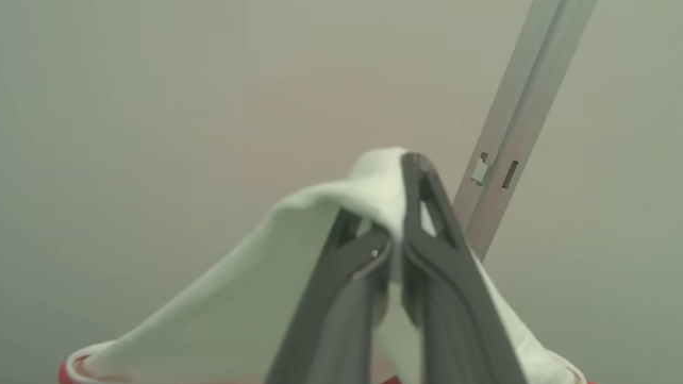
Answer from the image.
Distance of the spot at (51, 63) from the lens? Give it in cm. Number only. 39.8
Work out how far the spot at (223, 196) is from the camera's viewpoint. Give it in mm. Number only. 477
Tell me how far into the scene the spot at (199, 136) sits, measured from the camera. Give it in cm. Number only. 44.5
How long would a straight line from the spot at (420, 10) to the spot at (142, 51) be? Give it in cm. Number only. 22.6
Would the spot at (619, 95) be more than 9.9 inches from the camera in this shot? yep
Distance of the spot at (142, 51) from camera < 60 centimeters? yep
